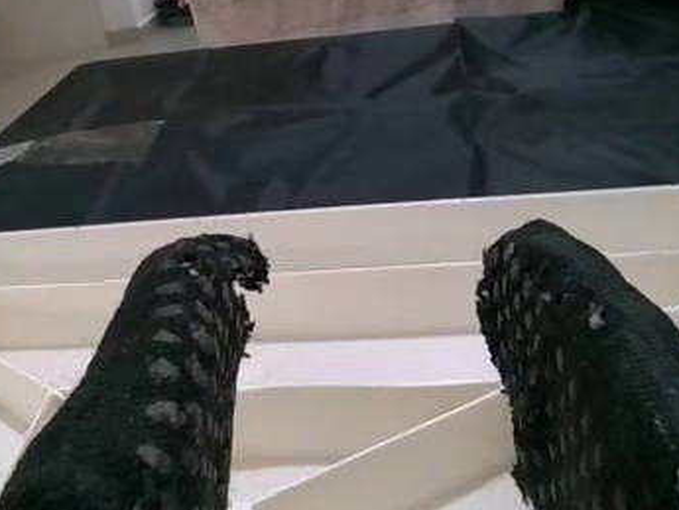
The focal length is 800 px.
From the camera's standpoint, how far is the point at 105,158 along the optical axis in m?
0.546

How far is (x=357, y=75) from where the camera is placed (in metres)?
0.626

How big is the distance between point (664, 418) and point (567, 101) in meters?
0.479

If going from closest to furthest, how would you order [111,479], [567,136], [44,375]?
[111,479]
[44,375]
[567,136]

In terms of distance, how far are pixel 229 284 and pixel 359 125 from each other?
0.451 m

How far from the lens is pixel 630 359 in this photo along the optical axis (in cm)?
7.1

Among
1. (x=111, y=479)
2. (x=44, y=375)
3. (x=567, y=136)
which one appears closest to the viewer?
(x=111, y=479)

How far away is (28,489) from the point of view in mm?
62

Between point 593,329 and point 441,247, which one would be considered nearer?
point 593,329

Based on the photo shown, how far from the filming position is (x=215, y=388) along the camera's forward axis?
0.255 feet

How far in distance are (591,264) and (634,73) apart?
502mm

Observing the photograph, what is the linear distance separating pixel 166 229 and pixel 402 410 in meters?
0.158

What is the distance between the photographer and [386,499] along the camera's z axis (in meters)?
0.248

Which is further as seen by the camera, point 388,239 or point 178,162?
point 178,162

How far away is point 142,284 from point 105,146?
0.507 metres

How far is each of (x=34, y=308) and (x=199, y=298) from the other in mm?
291

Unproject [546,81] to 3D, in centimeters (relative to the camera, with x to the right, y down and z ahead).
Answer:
(14.1, -11.9, 55.0)

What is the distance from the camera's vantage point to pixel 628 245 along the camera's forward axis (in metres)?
0.340

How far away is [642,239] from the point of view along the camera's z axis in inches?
13.32

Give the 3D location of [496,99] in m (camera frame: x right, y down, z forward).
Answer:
(0.104, -0.104, 0.536)

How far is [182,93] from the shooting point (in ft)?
2.134

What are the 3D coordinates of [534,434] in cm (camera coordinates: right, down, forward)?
(2.1, 1.9, 8.8)

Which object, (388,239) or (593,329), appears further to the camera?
(388,239)
